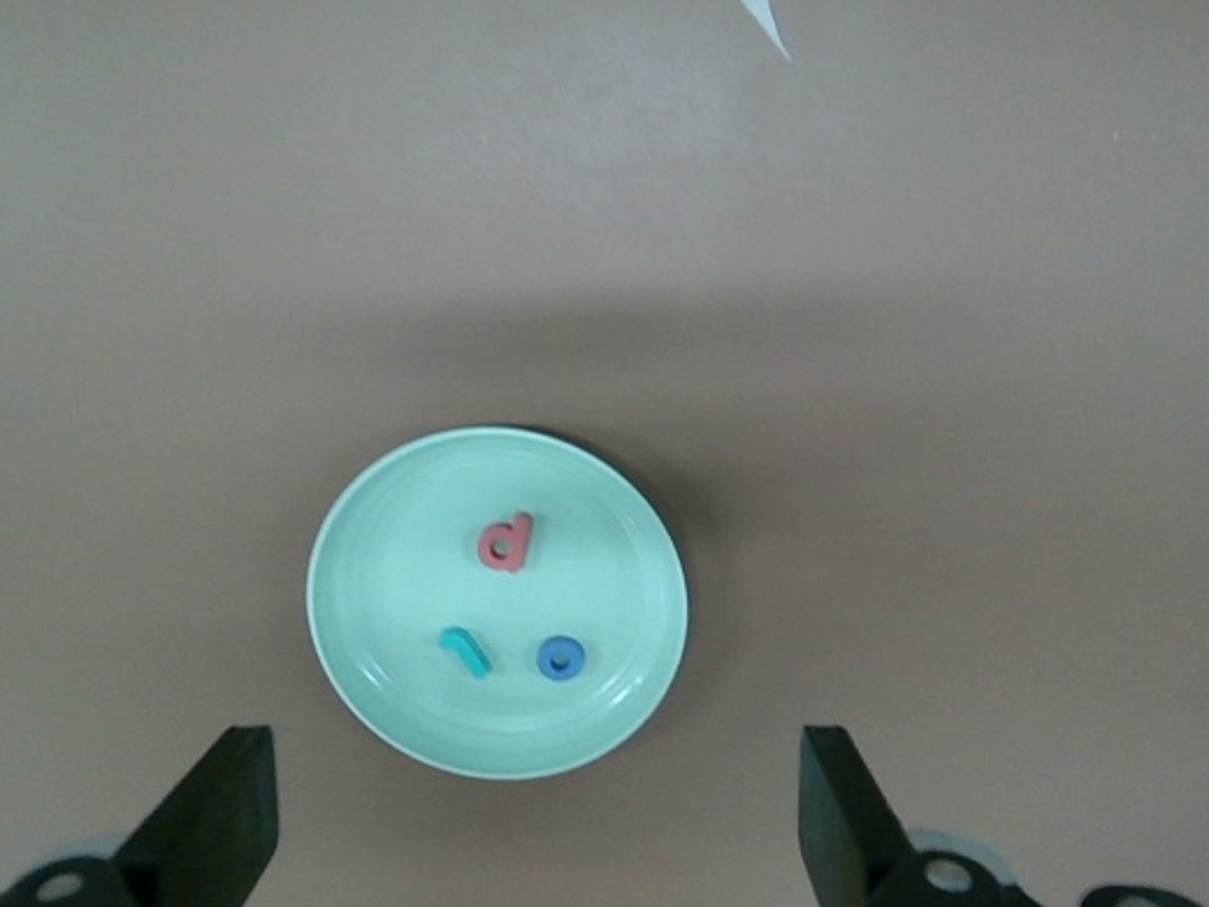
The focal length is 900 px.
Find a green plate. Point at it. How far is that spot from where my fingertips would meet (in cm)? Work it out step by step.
Where the fingertips would meet: at (540, 746), depth ≈ 16.4 cm
Green plate: at (400, 576), depth ≈ 48.8 cm
Ahead = object depth - fingertip depth = 48.8 - 16.4 = 32.4 cm
Right of the fingertips ≈ -9.6 cm
Down from the fingertips ≈ 3.0 cm
Straight-line distance = sqrt(ahead^2 + right^2 + down^2) = sqrt(32.4^2 + (-9.6)^2 + 3.0^2) = 33.9 cm
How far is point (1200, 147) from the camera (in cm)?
42.8
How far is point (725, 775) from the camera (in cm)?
51.3
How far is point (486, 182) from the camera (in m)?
0.446
